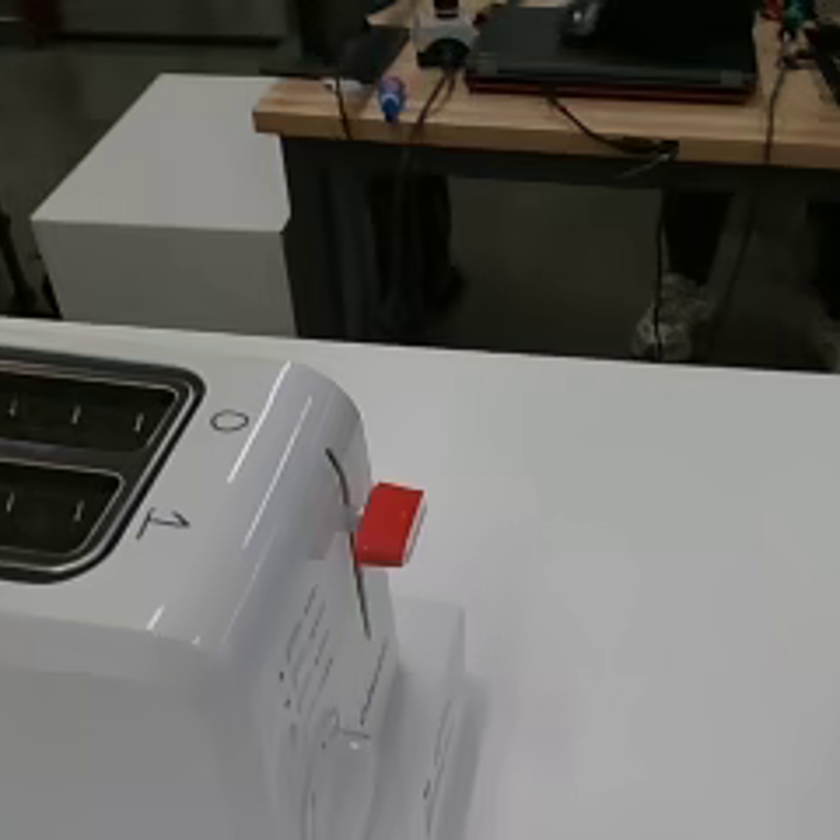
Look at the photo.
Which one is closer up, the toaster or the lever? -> The toaster
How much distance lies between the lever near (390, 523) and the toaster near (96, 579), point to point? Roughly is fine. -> 4 inches
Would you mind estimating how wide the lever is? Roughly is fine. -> 1 inch
